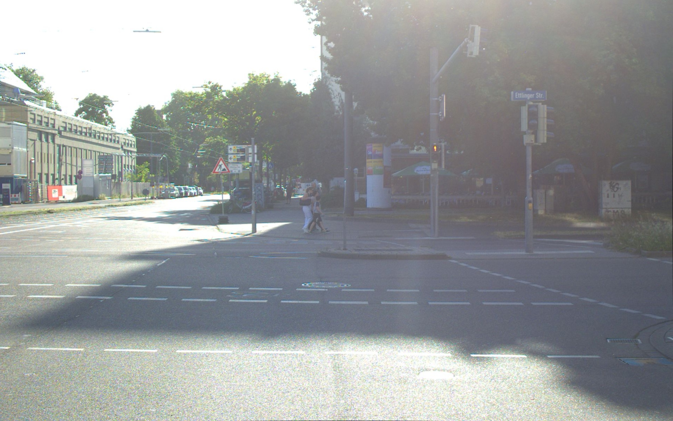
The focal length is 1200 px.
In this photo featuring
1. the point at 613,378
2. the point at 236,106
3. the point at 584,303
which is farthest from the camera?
the point at 236,106

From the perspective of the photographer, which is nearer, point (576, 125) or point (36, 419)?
point (36, 419)

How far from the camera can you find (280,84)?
75902 mm

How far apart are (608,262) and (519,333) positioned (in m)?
10.3

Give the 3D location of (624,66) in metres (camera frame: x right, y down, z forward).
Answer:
(9.90, -4.73, 40.98)

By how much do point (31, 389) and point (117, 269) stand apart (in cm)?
1239

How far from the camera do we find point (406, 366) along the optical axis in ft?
35.2

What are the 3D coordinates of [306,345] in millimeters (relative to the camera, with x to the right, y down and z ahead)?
(-276, 1391, 12113)

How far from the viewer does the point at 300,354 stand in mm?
11297

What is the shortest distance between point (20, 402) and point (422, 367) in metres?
3.71

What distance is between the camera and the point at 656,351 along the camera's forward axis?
1200cm

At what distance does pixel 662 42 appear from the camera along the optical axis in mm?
41414

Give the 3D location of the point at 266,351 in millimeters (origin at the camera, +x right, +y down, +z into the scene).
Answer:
(-650, 1391, 11600)

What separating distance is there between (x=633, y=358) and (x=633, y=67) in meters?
38.8

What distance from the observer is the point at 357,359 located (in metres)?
11.2

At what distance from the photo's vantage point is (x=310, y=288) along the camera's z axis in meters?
18.5

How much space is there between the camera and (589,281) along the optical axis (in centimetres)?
1976

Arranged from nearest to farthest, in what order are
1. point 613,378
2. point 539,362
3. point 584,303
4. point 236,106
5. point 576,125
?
point 613,378, point 539,362, point 584,303, point 576,125, point 236,106

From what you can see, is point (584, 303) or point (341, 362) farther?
point (584, 303)

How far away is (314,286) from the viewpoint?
738 inches

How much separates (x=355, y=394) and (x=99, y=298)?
26.2 ft

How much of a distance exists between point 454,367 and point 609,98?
33771 mm

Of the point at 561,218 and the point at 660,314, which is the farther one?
the point at 561,218
